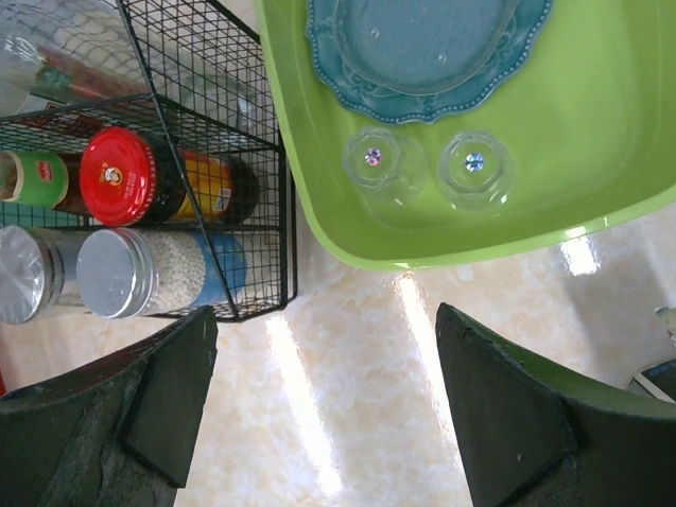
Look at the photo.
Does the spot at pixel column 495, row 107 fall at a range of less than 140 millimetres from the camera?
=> No
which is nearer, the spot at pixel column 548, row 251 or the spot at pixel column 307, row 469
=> spot at pixel column 548, row 251
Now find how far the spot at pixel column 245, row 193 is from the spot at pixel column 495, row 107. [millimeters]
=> 224
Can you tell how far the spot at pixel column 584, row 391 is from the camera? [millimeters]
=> 75
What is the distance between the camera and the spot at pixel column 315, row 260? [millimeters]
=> 412
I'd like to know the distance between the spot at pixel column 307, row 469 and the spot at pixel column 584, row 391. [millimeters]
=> 409
